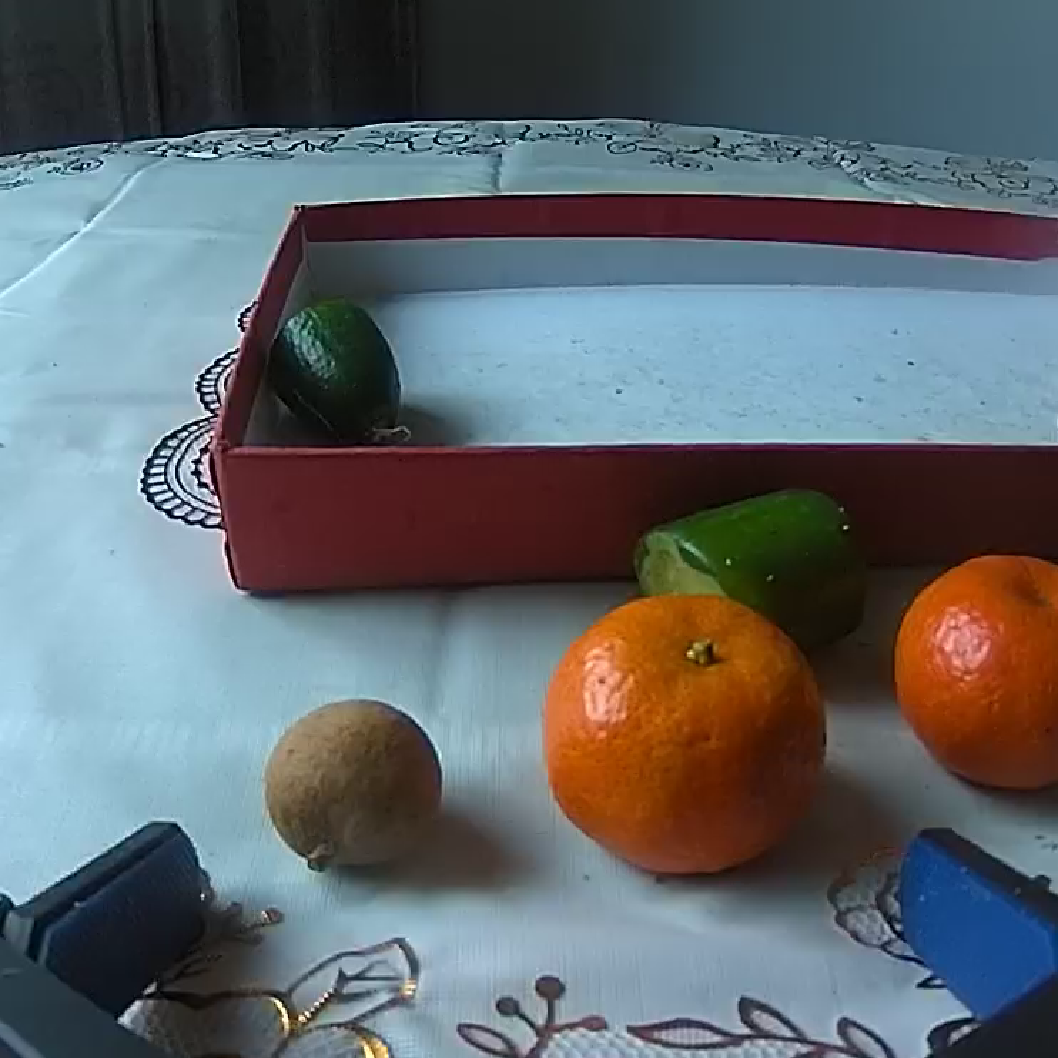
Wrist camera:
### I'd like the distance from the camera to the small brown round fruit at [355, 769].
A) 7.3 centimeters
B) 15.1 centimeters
B

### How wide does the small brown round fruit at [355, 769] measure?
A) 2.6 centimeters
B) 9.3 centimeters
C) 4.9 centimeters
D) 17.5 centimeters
A

